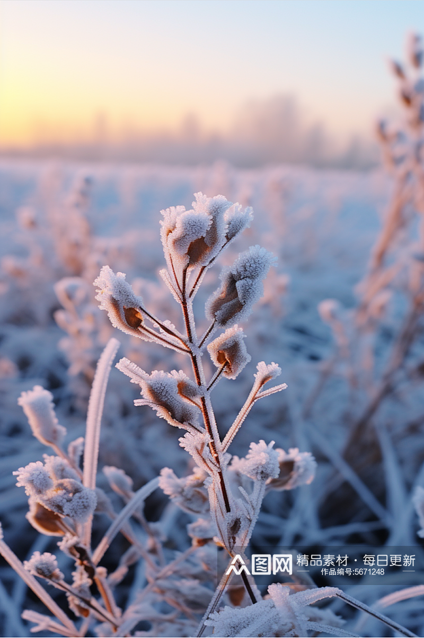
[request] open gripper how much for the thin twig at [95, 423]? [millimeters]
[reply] 5 mm or so.
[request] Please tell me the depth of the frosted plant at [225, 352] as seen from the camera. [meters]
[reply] I'd estimate 0.169 m.
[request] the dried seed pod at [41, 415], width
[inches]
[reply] Best guess: 0.4 in.
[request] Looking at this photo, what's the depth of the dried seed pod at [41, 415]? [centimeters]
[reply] That's 21.1 cm.
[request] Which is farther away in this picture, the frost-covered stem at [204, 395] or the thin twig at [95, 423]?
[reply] Looks like the thin twig.
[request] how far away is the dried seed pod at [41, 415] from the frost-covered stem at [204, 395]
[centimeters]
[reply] ~8.2 cm
